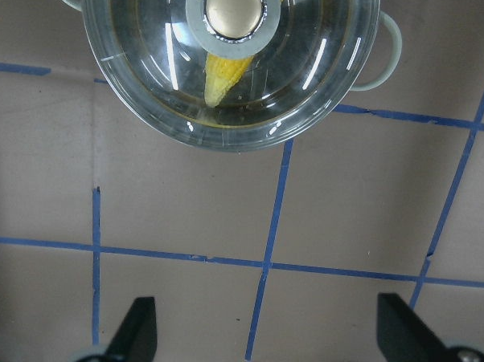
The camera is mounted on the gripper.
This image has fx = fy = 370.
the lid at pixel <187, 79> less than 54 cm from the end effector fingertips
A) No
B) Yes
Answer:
B) Yes
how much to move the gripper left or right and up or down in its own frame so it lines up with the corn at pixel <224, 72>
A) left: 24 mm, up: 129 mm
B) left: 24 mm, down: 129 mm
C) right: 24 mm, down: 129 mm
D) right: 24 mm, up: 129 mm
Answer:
A) left: 24 mm, up: 129 mm
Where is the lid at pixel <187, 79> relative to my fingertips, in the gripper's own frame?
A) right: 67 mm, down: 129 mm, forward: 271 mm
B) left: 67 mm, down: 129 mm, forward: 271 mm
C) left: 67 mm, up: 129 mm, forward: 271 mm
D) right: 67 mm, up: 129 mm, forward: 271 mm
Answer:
C) left: 67 mm, up: 129 mm, forward: 271 mm
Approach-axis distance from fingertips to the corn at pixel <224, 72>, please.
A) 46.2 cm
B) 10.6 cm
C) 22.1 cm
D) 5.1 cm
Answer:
C) 22.1 cm
